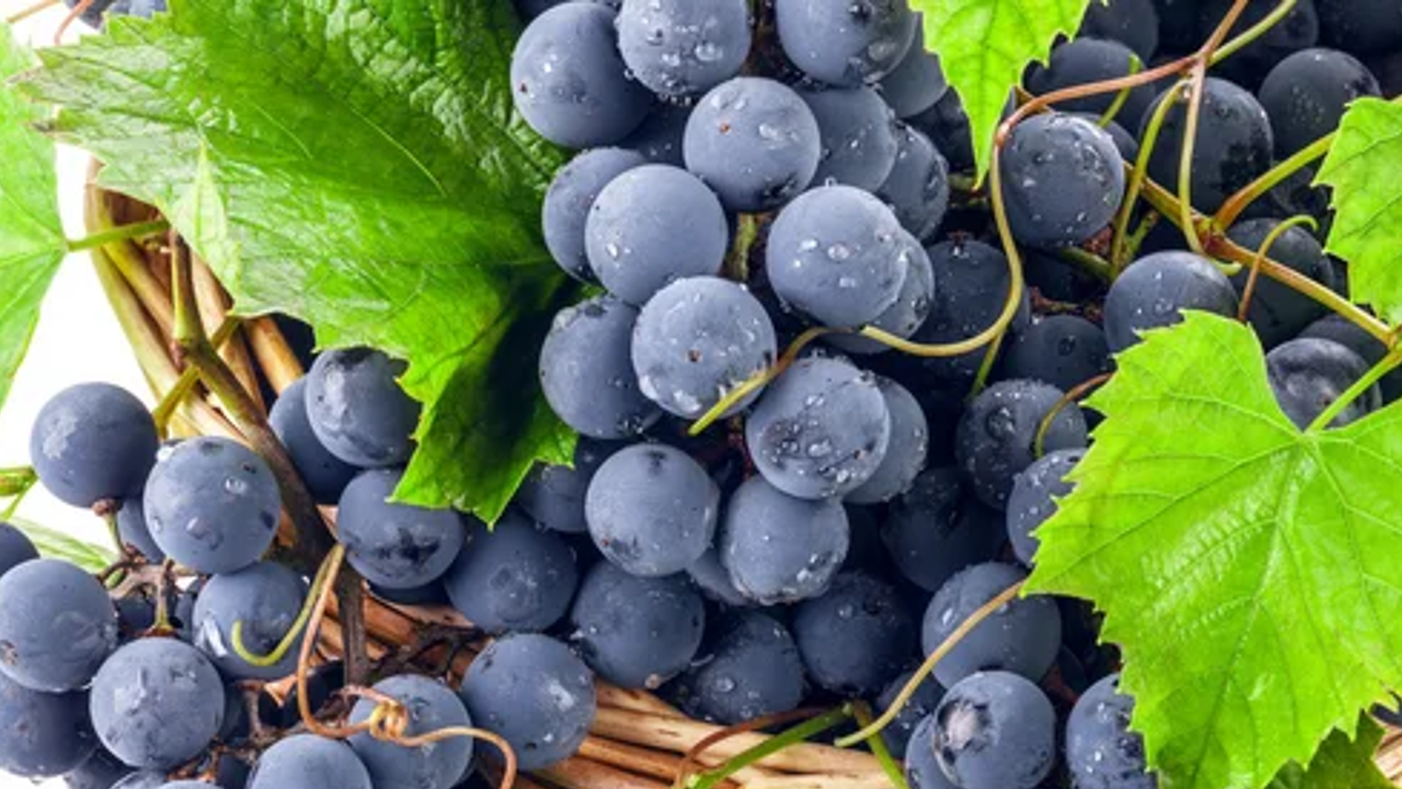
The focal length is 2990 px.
How wide does the individual grape located at (655, 230) measure?
=> 1.7 cm.
What gripper opening do I need for the grape located at (701, 345)?
=> 1.7 cm.
